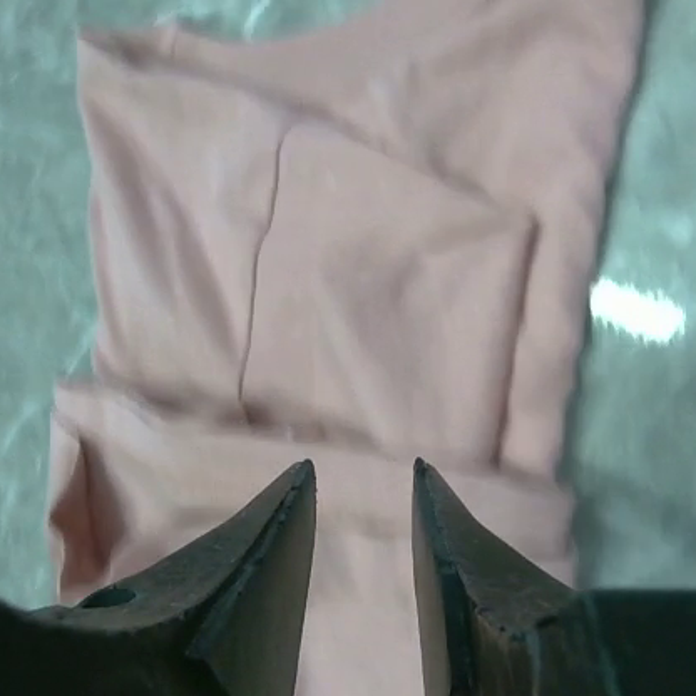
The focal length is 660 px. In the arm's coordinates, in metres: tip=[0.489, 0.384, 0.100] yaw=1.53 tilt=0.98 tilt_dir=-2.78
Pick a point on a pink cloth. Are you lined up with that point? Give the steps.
Pink cloth: at (347, 216)
Going straight down, the gripper lands at: (486, 454)
Error right in the picture ≈ -0.052 m
Error up in the picture ≈ 0.083 m
Picture right, in the arm's axes = (cos(yaw), sin(yaw)) = (cos(1.53), sin(1.53)) = (0.041, 0.999)
Picture up, in the arm's axes = (-sin(yaw), cos(yaw)) = (-0.999, 0.041)
Move = error right × picture right + error up × picture up = -0.052 × (0.041, 0.999) + 0.083 × (-0.999, 0.041) = (-0.085, -0.049) m
Goal = tip + move = (0.489, 0.384) + (-0.085, -0.049) = (0.404, 0.335) m
Length of the move = √((-0.085)² + (-0.049)²) = 0.098 m
Lined up (within 0.02 m)? 0.098 ≥ 0.02, so no
